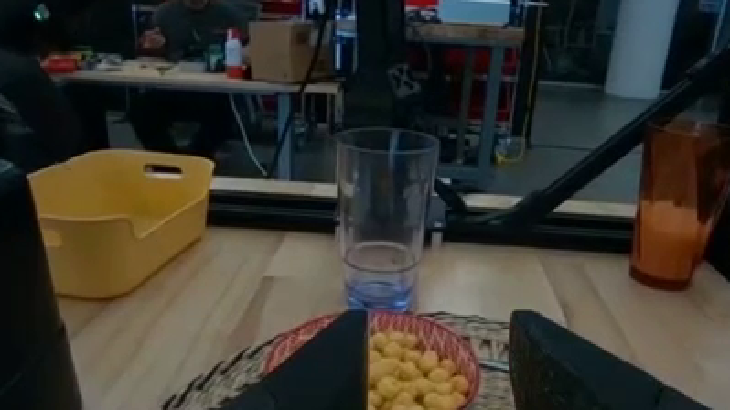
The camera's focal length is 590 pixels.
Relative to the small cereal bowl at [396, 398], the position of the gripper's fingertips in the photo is higher.
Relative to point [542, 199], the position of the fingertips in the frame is lower.
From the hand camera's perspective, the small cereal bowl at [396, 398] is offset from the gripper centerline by 4.9 inches down.
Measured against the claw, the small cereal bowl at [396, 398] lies left.
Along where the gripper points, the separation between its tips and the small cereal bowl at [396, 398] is 6.4 inches.
